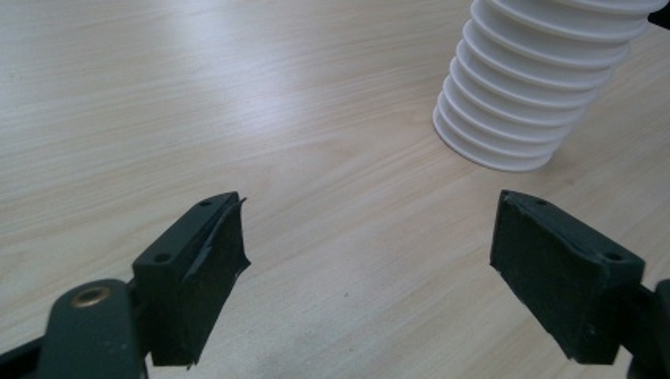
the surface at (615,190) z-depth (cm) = 22.6
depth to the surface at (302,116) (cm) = 24.7
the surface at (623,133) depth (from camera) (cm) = 27.2
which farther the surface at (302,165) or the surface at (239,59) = surface at (239,59)
